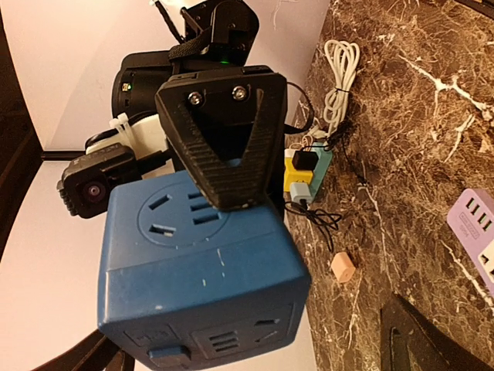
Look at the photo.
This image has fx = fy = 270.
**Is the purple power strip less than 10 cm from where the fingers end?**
no

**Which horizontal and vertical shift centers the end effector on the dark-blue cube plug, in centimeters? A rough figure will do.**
left: 1, then up: 4

